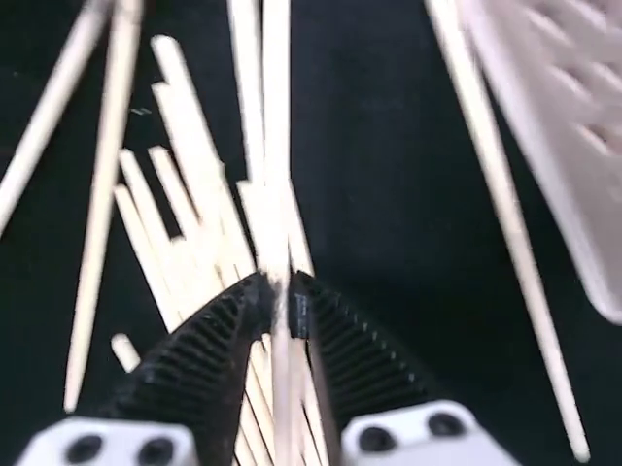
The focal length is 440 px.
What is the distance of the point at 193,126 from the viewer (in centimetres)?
13.7

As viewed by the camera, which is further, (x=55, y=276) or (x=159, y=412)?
(x=55, y=276)

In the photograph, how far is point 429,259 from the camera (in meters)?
0.152

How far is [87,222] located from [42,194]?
0.016 meters

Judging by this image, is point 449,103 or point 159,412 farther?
point 449,103

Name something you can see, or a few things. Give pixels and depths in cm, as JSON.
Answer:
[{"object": "single chopstick", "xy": [277, 146], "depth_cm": 13.9}]

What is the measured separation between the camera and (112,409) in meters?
0.083

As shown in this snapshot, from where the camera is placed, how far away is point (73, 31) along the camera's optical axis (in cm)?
12.8

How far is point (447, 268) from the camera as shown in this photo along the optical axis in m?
0.153

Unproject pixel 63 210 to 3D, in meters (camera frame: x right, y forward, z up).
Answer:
(-0.078, 0.142, 0.005)

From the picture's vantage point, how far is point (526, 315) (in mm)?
160

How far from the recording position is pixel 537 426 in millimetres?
175

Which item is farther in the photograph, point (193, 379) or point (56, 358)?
point (56, 358)

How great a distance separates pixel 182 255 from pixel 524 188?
116 millimetres

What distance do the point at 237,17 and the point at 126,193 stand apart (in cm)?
6.4

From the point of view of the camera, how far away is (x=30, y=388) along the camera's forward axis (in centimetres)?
16.1

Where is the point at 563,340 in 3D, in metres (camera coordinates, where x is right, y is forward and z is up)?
(0.095, 0.164, -0.042)

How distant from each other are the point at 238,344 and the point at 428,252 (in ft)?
0.250
